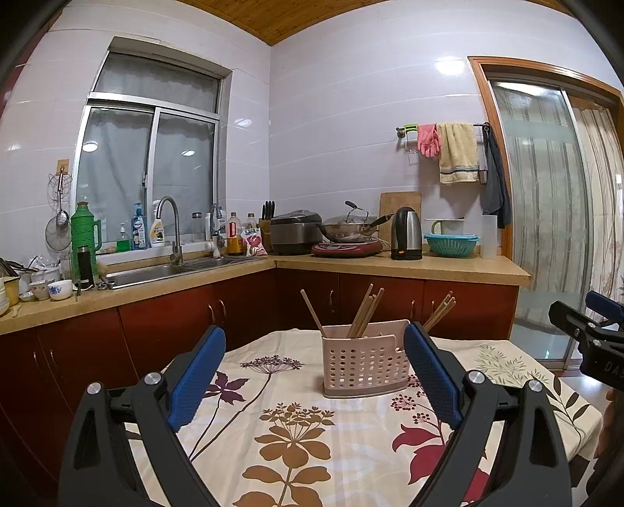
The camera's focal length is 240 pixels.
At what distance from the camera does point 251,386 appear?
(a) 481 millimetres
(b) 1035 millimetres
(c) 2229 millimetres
a
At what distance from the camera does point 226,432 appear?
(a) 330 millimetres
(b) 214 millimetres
a
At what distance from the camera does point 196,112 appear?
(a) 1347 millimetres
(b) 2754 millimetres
a
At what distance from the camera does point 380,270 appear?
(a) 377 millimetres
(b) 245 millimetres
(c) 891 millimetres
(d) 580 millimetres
c
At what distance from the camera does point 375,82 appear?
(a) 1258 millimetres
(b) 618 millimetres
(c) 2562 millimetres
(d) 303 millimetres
a
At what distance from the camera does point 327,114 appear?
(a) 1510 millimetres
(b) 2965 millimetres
a
